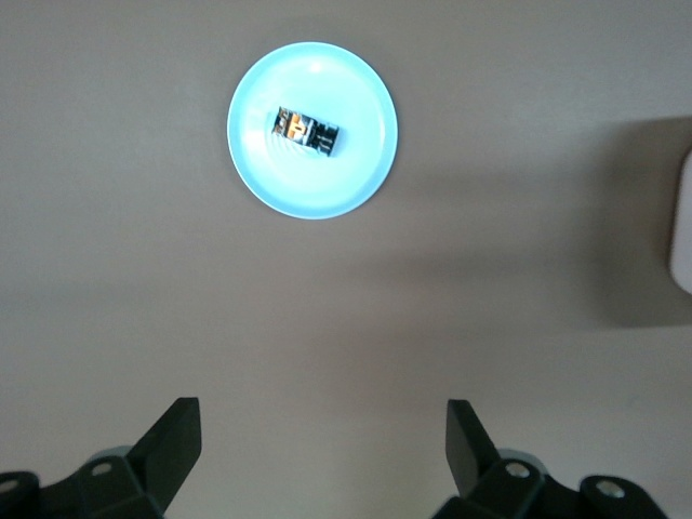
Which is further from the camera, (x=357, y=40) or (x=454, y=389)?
(x=454, y=389)

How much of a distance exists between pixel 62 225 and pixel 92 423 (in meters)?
0.270

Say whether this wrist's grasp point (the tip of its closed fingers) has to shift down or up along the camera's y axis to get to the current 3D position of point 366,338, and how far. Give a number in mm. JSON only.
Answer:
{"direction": "down", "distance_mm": 33}

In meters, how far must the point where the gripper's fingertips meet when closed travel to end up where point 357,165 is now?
0.356

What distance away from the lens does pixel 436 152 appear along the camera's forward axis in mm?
479

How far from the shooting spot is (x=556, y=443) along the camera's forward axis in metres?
0.579

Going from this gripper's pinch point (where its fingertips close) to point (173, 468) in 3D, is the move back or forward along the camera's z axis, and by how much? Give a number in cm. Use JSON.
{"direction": "back", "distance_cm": 3.6}

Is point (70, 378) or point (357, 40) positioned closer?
point (357, 40)

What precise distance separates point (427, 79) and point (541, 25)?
13.2cm

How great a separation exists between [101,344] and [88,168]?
0.221 metres

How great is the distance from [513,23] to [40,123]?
1.747 feet

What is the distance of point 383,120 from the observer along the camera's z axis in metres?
0.458

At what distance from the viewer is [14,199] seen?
1.596 feet

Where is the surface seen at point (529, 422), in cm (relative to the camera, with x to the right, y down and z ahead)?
(24.6, 21.6, 56.9)

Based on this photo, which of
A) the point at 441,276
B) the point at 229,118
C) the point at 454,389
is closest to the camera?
the point at 229,118

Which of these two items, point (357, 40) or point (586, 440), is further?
point (586, 440)

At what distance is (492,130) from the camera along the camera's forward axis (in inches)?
18.64

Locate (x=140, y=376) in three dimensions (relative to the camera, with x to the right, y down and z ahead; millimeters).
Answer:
(-274, 148, 545)

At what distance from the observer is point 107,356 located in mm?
537

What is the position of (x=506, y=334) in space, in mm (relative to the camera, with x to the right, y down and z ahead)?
(202, 90, 536)

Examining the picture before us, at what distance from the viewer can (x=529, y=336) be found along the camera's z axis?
0.538m

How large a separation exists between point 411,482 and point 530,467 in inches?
21.76

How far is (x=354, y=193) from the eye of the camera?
0.480m

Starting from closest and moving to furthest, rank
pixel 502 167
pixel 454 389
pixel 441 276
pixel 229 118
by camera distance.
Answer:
pixel 229 118 → pixel 502 167 → pixel 441 276 → pixel 454 389

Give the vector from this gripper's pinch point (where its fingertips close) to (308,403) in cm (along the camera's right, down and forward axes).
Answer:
(-4.4, 12.4, 39.3)

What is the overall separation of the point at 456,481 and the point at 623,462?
0.613 m

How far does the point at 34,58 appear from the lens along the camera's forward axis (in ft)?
1.475
